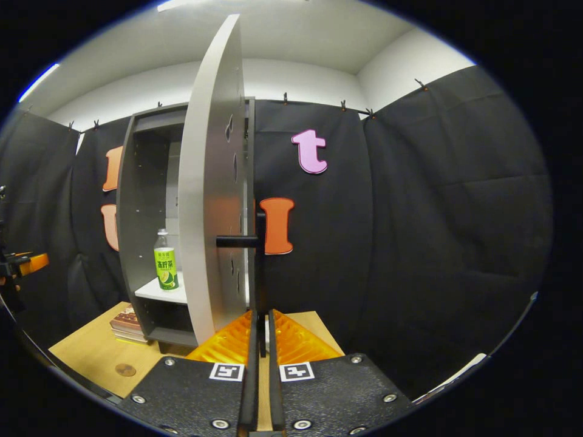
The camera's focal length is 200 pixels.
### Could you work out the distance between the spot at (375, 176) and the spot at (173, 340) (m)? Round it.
roughly 1.36 metres

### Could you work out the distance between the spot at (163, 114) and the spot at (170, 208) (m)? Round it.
roughly 0.42 metres

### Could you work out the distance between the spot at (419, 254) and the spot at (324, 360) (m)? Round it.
roughly 0.93 metres

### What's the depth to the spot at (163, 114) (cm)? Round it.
roughly 42 centimetres

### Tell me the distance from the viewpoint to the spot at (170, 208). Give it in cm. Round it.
roughly 66 centimetres

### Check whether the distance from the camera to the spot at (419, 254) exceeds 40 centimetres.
yes

